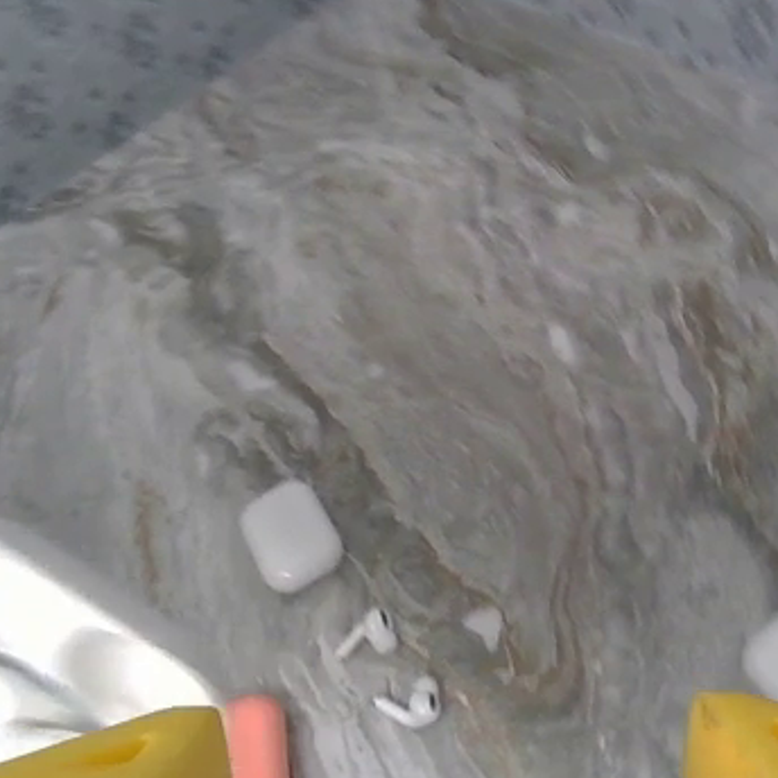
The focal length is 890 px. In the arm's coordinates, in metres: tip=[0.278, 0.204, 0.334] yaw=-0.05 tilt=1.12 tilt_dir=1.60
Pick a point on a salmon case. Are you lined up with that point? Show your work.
Salmon case: pixel (256, 754)
Spot straight below the gripper: below the image
Offset right in the image ≈ -0.137 m
Offset up in the image ≈ 0.094 m
Image right, in the arm's axes = (cos(yaw), sin(yaw)) = (cos(-0.05), sin(-0.05)) = (0.999, -0.050)
Image up, in the arm's axes = (-sin(yaw), cos(yaw)) = (0.050, 0.999)
Move = offset right × image right + offset up × image up = -0.137 × (0.999, -0.050) + 0.094 × (0.050, 0.999) = (-0.132, 0.101) m
Goal = tip + move = (0.278, 0.204) + (-0.132, 0.101) = (0.146, 0.305) m
Length of the move = √((-0.132)² + 0.101²) = 0.166 m
Lined up (within 0.02 m)? 0.166 ≥ 0.02, so no
